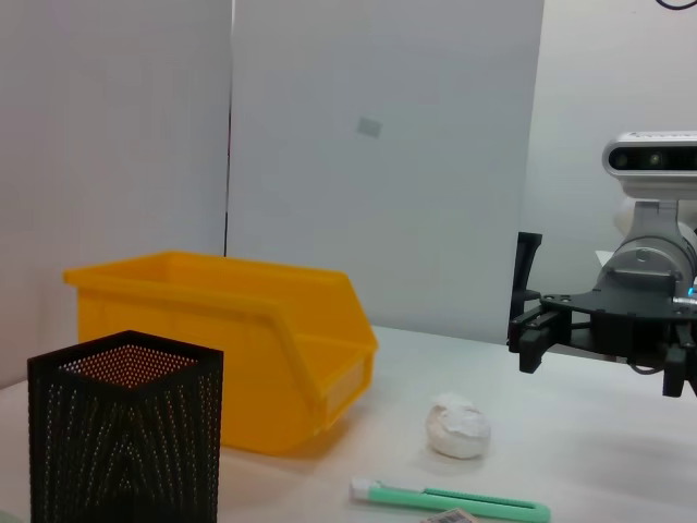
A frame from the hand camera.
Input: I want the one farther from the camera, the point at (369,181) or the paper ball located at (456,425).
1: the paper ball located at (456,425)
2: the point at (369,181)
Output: 2
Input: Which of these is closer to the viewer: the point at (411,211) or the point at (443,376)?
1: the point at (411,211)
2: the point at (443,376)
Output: 2
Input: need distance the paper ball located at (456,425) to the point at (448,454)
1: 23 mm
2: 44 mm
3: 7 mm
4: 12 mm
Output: 1
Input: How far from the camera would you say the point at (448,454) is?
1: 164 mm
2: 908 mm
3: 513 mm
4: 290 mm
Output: 3
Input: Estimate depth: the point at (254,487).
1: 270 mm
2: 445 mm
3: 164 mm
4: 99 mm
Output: 2
